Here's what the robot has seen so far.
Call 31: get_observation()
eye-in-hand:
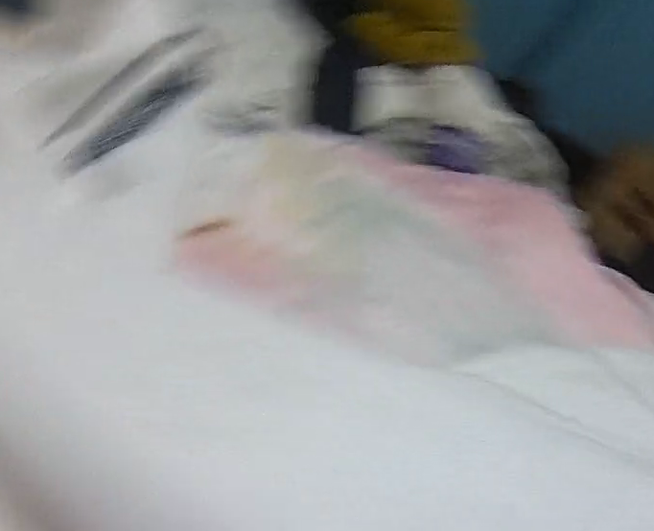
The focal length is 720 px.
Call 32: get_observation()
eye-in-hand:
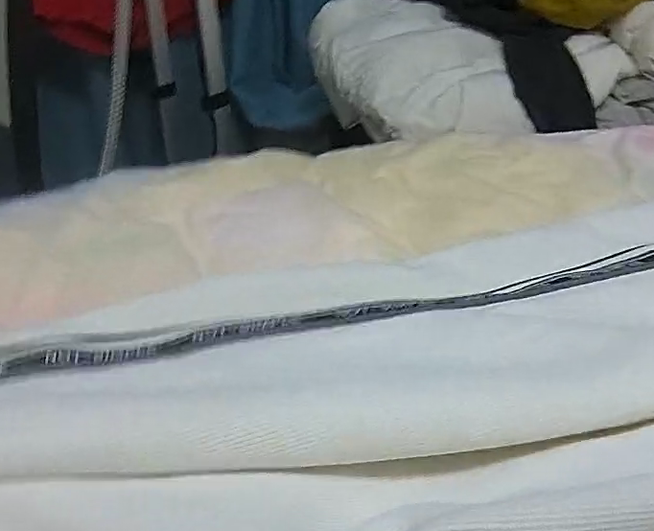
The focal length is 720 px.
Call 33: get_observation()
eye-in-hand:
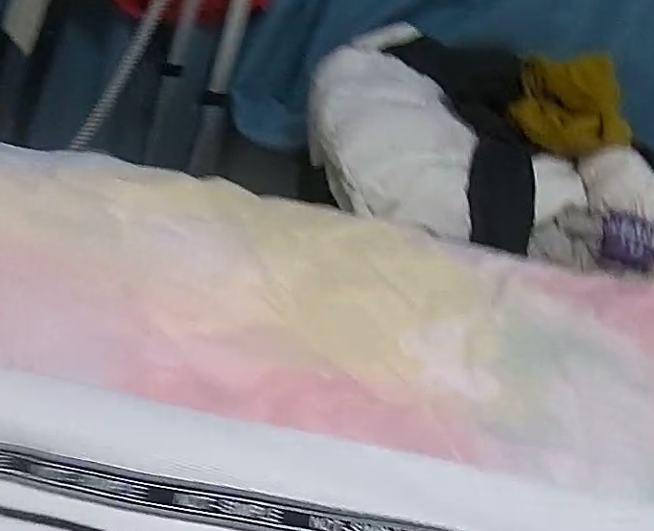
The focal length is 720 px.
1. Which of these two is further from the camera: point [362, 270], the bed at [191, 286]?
Point [362, 270].
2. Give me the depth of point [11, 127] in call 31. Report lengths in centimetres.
34 cm.
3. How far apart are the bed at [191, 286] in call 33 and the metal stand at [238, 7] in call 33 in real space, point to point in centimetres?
93 cm.
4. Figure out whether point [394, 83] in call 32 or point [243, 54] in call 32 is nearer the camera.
Point [394, 83] in call 32.
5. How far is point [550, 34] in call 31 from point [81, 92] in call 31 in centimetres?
141 cm.
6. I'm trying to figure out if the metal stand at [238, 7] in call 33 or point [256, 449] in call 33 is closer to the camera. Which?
Point [256, 449] in call 33.
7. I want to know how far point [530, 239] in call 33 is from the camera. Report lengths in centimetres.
113 cm.
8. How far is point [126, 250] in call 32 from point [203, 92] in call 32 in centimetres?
91 cm.
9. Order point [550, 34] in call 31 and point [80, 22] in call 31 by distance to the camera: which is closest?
Point [80, 22] in call 31.
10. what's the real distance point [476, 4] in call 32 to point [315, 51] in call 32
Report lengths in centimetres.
28 cm.
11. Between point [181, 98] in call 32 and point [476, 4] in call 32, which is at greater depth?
Point [181, 98] in call 32.
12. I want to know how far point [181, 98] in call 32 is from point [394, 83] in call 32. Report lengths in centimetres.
53 cm.
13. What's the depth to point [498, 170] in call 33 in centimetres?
116 cm.
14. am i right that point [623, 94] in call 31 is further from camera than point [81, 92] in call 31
Yes.
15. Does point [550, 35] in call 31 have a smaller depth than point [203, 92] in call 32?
No.
